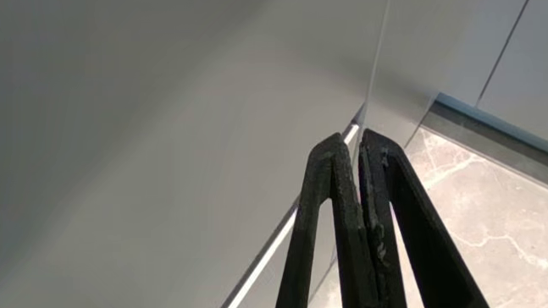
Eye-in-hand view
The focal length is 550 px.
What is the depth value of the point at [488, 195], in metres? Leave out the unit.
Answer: 0.945
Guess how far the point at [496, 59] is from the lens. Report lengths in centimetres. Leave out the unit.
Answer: 80.8
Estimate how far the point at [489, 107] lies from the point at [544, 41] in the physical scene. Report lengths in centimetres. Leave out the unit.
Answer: 17.2
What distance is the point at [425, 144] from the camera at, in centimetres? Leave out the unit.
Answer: 101.6
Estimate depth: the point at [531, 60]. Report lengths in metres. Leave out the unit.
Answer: 0.774
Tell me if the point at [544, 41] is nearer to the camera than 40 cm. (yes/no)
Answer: no
